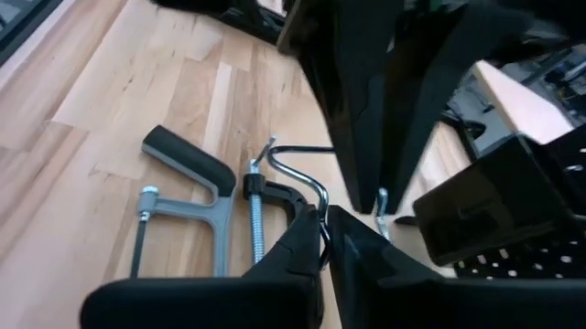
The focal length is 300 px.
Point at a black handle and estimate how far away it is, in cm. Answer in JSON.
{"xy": [166, 145], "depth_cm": 28.0}
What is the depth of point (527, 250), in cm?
31.7
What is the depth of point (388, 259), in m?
0.066
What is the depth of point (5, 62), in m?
0.267
